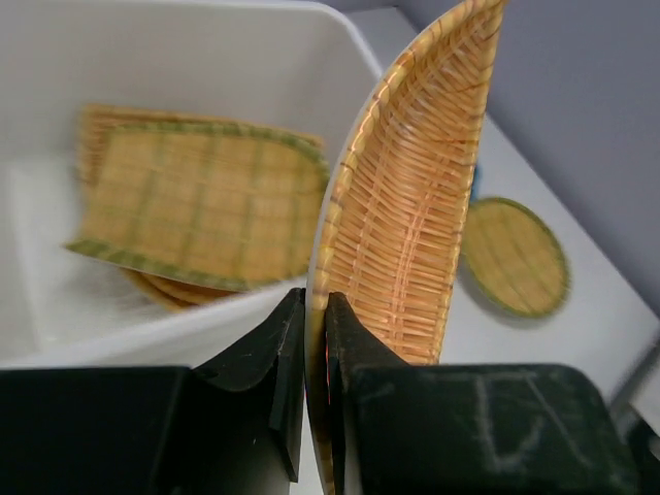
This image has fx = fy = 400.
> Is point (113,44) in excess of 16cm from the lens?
yes
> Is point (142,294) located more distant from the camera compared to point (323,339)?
yes
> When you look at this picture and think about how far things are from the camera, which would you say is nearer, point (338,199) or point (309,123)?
point (338,199)
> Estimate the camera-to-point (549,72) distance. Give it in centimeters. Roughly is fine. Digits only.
60
